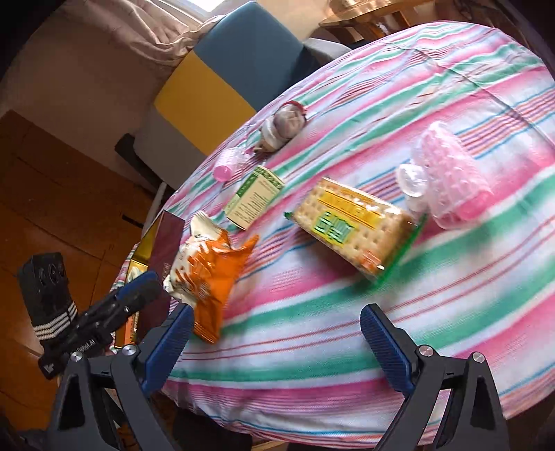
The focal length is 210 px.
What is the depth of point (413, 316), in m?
0.097
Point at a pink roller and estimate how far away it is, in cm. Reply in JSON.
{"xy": [451, 180], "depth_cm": 8.2}
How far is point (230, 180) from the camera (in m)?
0.336
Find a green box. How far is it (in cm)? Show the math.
Pixel: (255, 198)
Edge pixels: (233, 222), (273, 172)
Apparent size = √((273 - 233)² + (222 - 172)²) = 64 px
Actual size ≈ 7.1 cm
Depth = focal length · actual size / apparent size = 210 · 7.1 / 64 = 23.3 cm
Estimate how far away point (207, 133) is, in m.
0.948
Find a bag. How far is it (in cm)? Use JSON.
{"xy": [208, 274], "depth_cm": 19.1}
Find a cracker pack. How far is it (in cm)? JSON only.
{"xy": [354, 226], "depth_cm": 13.1}
